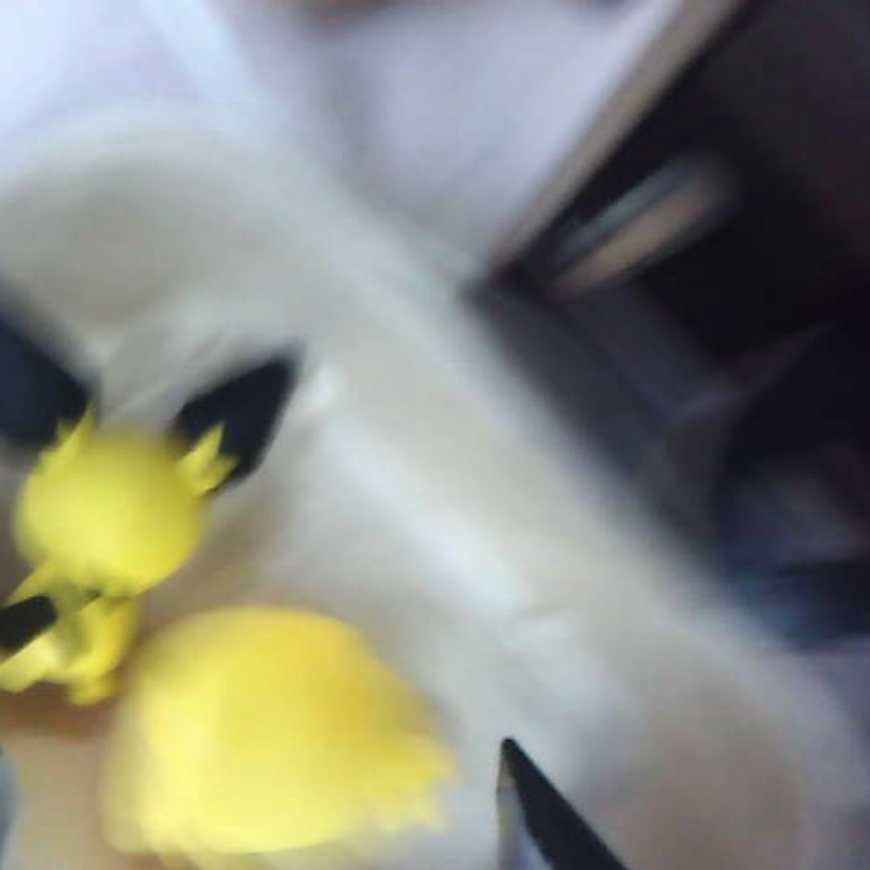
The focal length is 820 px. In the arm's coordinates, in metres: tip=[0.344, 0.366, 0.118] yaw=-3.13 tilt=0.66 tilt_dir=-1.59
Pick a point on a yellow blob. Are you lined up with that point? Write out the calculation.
Yellow blob: at (265, 734)
Going straight down, the gripper lands at: (284, 679)
Gap right in the picture ≈ -0.003 m
Gap up in the picture ≈ -0.009 m
Picture right, in the arm's axes = (cos(yaw), sin(yaw)) = (cos(-3.13), sin(-3.13)) = (-1.000, -0.012)
Picture up, in the arm's axes = (-sin(yaw), cos(yaw)) = (0.012, -1.000)
Move = gap right · picture right + gap up · picture up = -0.003 · (-1.000, -0.012) + (-0.009) · (0.012, -1.000) = (0.003, 0.009) m
New position = tip + move = (0.344, 0.366) + (0.003, 0.009) = (0.347, 0.375) m
Length of the move = √(0.003² + 0.009²) = 0.009 m
Lined up (within 0.02 m)? 0.009 < 0.02, so yes
